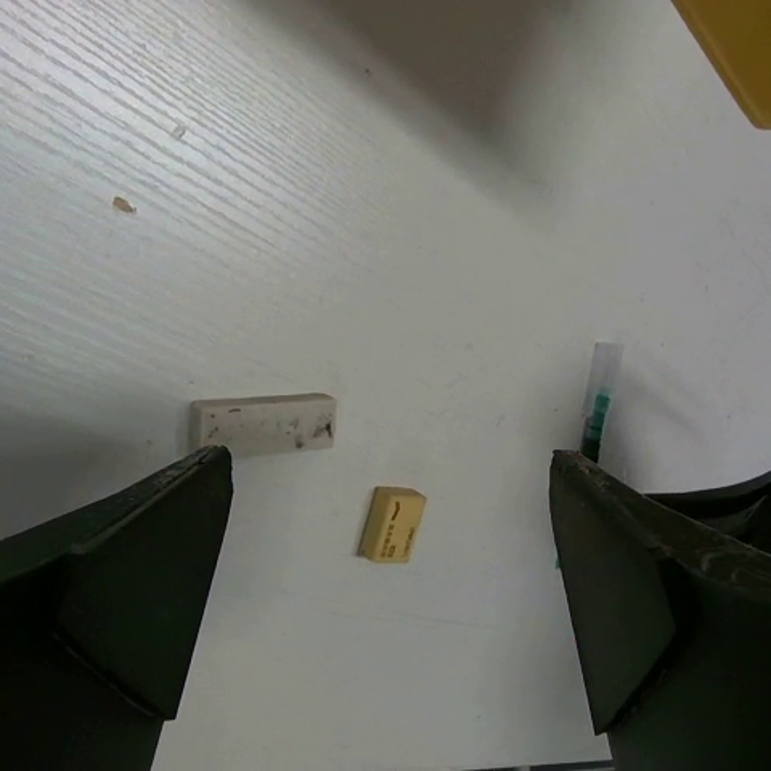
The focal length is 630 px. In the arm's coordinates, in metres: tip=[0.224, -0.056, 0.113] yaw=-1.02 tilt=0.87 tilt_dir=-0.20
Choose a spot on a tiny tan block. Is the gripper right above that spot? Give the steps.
Tiny tan block: at (395, 513)
Where the gripper would land: (218, 373)
Gap right in the image ≈ 0.070 m
Gap up in the image ≈ -0.073 m
Image right, in the arm's axes = (cos(yaw), sin(yaw)) = (cos(-1.02), sin(-1.02)) = (0.523, -0.852)
Image up, in the arm's axes = (-sin(yaw), cos(yaw)) = (0.852, 0.523)
Move = gap right · image right + gap up · image up = 0.070 · (0.523, -0.852) + (-0.073) · (0.852, 0.523) = (-0.026, -0.098) m
Target = tip + move = (0.224, -0.056) + (-0.026, -0.098) = (0.198, -0.154) m
Distance to move = √((-0.026)² + (-0.098)²) = 0.101 m
Lined up (within 0.02 m)? 0.101 ≥ 0.02, so no
